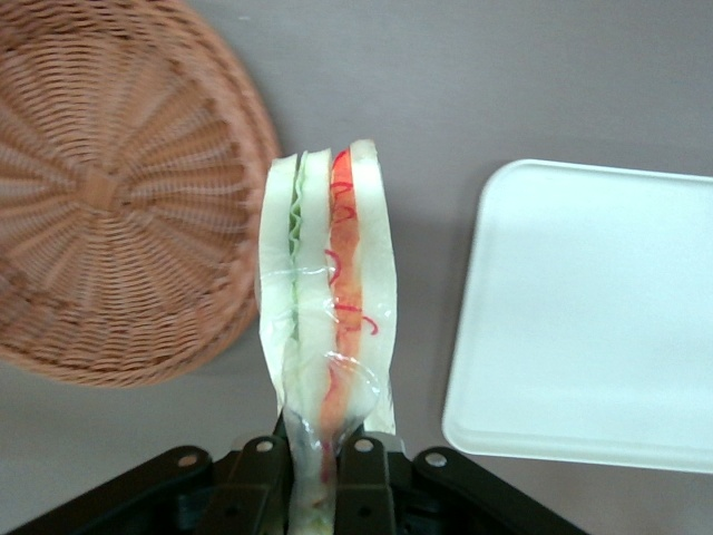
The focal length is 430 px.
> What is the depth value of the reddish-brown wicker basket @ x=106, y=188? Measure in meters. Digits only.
0.326
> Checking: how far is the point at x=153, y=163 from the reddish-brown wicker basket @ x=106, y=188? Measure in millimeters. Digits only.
43
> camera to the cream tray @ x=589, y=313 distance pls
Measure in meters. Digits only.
0.366
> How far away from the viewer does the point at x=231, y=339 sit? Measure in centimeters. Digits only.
31.7
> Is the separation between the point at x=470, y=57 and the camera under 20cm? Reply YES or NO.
NO.
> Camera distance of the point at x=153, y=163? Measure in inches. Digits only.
12.6
